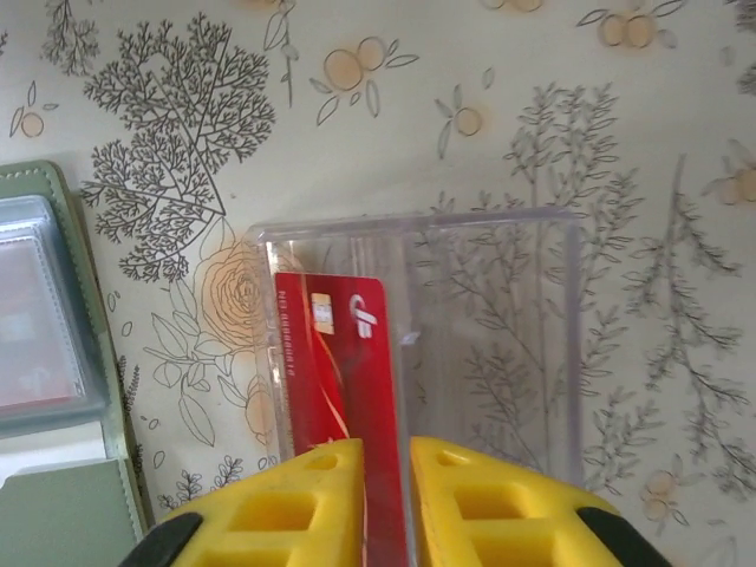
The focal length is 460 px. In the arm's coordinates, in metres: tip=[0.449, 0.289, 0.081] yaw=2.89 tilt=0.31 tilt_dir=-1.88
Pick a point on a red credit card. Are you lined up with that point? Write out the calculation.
Red credit card: pixel (334, 315)
Spot straight below the gripper: (380, 363)
Gap right in the image ≈ -0.012 m
Gap up in the image ≈ 0.025 m
Image right, in the arm's axes = (cos(yaw), sin(yaw)) = (cos(2.89), sin(2.89)) = (-0.969, 0.249)
Image up, in the arm's axes = (-sin(yaw), cos(yaw)) = (-0.249, -0.969)
Move = gap right × image right + gap up × image up = -0.012 × (-0.969, 0.249) + 0.025 × (-0.249, -0.969) = (0.005, -0.027) m
Target = tip + move = (0.449, 0.289) + (0.005, -0.027) = (0.454, 0.262) m
Distance to move = √(0.005² + (-0.027)²) = 0.027 m
Lined up (within 0.02 m)? 0.027 ≥ 0.02, so no
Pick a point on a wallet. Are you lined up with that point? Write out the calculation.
Wallet: pixel (72, 514)
Spot straight below the gripper: (380, 363)
Gap right in the image ≈ -0.108 m
Gap up in the image ≈ -0.050 m
Image right, in the arm's axes = (cos(yaw), sin(yaw)) = (cos(2.89), sin(2.89)) = (-0.969, 0.249)
Image up, in the arm's axes = (-sin(yaw), cos(yaw)) = (-0.249, -0.969)
Move = gap right × image right + gap up × image up = -0.108 × (-0.969, 0.249) + (-0.050) × (-0.249, -0.969) = (0.117, 0.022) m
Target = tip + move = (0.449, 0.289) + (0.117, 0.022) = (0.566, 0.311) m
Distance to move = √(0.117² + 0.022²) = 0.119 m
Lined up (within 0.02 m)? 0.119 ≥ 0.02, so no
